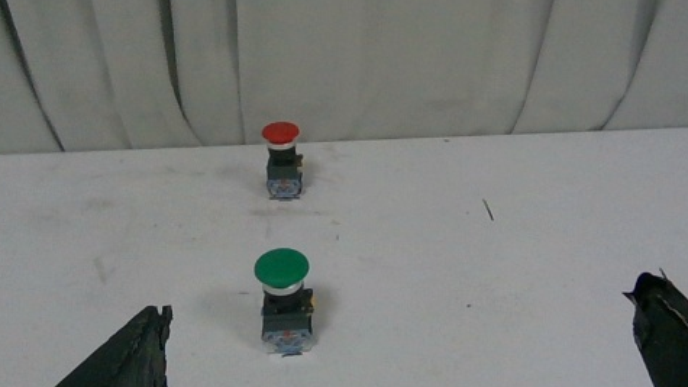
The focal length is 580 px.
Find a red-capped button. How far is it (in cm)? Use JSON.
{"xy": [280, 132], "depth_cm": 58.4}
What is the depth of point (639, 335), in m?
0.10
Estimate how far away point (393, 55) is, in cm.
64.8
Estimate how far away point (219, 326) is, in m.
0.46
